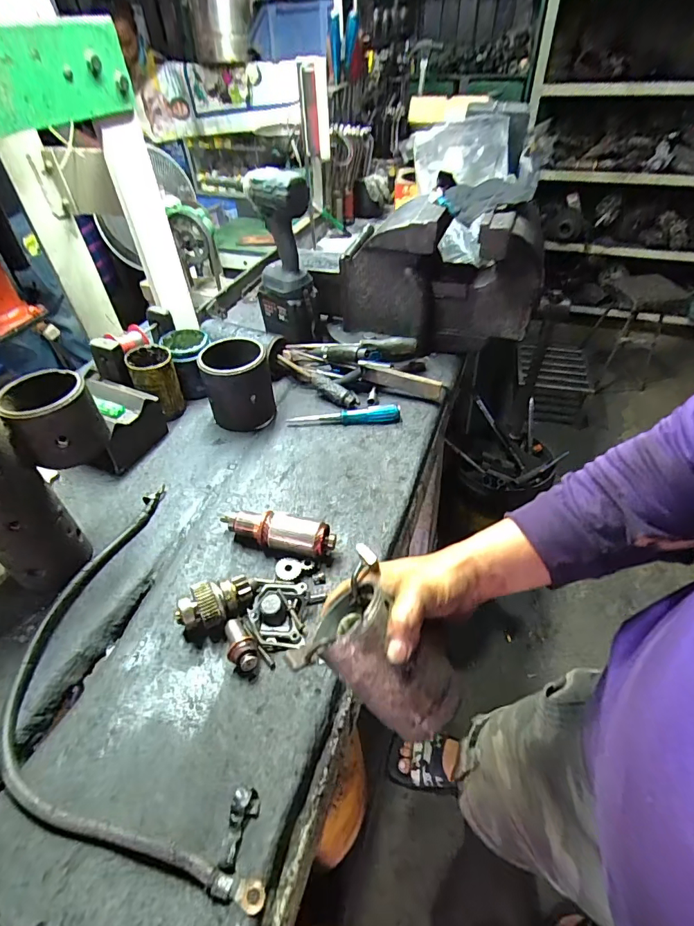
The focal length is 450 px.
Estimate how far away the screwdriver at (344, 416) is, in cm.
79.1
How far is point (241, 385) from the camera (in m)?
0.729
